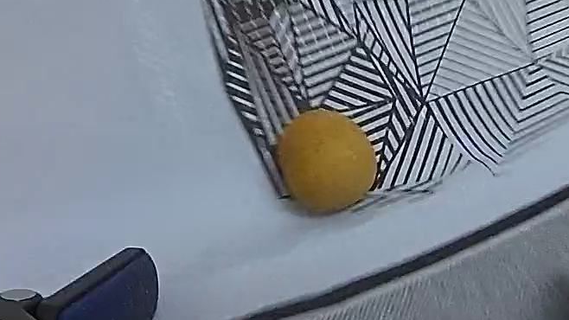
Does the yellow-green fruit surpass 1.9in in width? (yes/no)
No.
